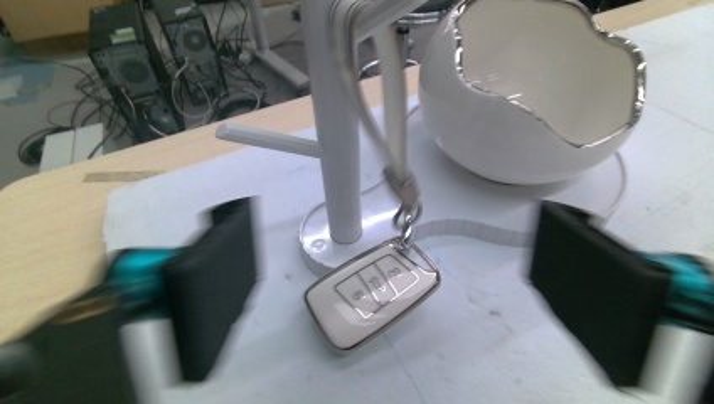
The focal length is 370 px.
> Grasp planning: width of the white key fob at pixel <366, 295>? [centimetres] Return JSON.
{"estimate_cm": 4}
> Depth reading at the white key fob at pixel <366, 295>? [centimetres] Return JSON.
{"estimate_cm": 19}
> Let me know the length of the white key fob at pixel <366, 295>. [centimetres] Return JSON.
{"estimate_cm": 7}
